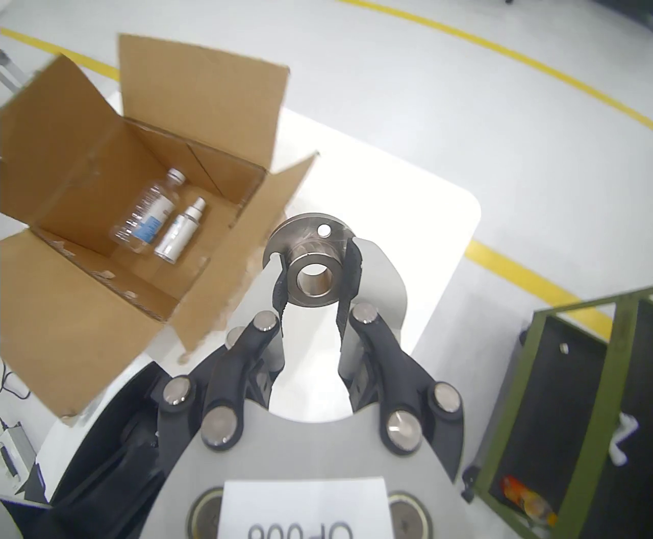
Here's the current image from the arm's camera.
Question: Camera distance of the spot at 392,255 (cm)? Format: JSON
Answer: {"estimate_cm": 45.2}

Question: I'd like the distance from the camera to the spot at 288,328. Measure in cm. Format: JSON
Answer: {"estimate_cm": 42.5}

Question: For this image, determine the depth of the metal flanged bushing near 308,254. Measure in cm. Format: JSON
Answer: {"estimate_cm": 12.6}

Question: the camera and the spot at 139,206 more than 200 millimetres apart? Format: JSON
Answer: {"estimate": true}

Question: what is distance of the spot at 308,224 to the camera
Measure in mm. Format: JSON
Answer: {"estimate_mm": 135}

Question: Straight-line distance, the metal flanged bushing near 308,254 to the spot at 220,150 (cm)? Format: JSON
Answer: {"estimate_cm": 30.4}

